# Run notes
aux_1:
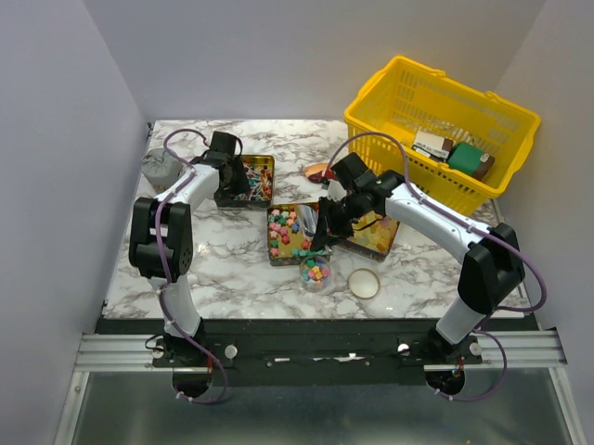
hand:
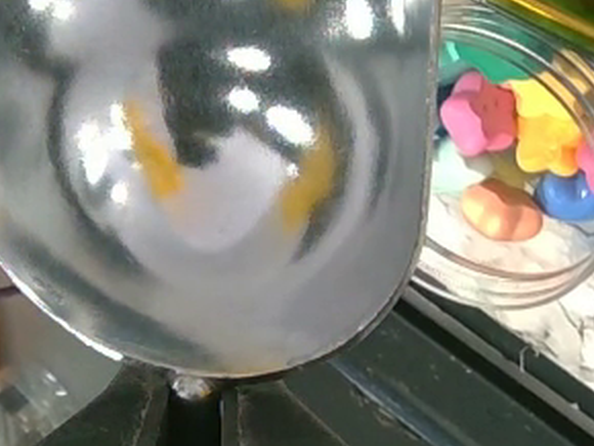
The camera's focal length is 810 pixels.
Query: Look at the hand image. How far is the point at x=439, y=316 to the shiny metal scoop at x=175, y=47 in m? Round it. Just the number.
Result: 0.28
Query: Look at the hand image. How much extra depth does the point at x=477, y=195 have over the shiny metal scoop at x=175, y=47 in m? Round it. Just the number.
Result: 0.16
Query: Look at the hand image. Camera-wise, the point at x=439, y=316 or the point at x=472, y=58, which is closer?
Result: point at x=472, y=58
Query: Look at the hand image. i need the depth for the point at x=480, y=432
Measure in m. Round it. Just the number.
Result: 0.37
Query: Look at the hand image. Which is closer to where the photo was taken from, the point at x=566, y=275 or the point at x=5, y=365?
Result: point at x=566, y=275
